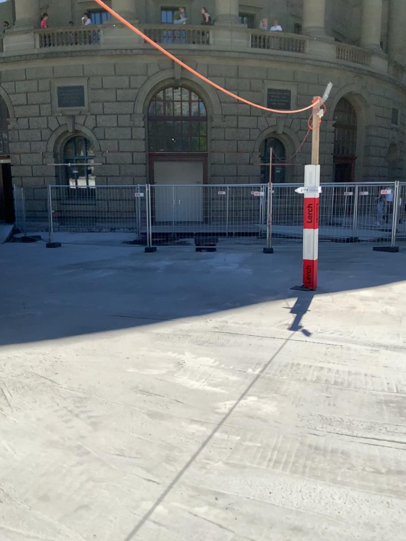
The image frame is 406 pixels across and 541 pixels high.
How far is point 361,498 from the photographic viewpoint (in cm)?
219

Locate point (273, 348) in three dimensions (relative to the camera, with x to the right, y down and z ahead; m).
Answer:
(0.67, 0.77, 4.33)

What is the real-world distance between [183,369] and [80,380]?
0.86 metres

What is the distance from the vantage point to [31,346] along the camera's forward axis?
4.27m

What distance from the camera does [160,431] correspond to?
283 cm

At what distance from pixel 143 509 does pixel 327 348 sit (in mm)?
2645

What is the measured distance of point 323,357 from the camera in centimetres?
408

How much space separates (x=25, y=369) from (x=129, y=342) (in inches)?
41.8

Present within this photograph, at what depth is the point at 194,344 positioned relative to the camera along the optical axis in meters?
4.48

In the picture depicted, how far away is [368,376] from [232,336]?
150 centimetres

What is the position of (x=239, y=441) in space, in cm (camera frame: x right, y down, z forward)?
(21, 104, 271)

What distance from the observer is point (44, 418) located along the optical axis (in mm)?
2955

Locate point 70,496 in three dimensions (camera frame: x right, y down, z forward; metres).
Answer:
(-0.65, 1.10, 2.18)

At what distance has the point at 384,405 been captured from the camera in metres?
3.18

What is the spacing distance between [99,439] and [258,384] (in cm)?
135

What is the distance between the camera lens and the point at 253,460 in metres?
2.51

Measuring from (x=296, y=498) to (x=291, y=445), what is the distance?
19.2 inches

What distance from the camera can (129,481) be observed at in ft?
7.57
